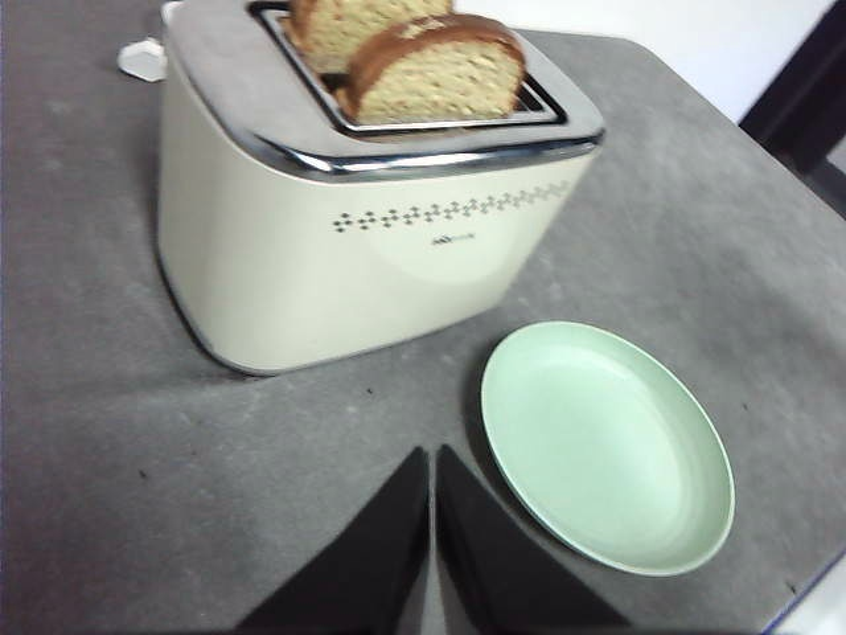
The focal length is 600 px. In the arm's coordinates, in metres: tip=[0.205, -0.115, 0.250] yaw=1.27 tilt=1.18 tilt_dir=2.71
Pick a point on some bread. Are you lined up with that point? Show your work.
Bread: pixel (436, 70)
Where the gripper would land if it went straight down: below the image
Gap right in the image ≈ 0.006 m
Gap up in the image ≈ 0.230 m
Image right, in the arm's axes = (cos(yaw), sin(yaw)) = (cos(1.27), sin(1.27)) = (0.296, 0.955)
Image up, in the arm's axes = (-sin(yaw), cos(yaw)) = (-0.955, 0.296)
Move = gap right × image right + gap up × image up = 0.006 × (0.296, 0.955) + 0.230 × (-0.955, 0.296) = (-0.218, 0.074) m
Goal = tip + move = (0.205, -0.115) + (-0.218, 0.074) = (-0.013, -0.041) m
Length of the move = √((-0.218)² + 0.074²) = 0.230 m
Lined up (within 0.02 m)? 0.230 ≥ 0.02, so no
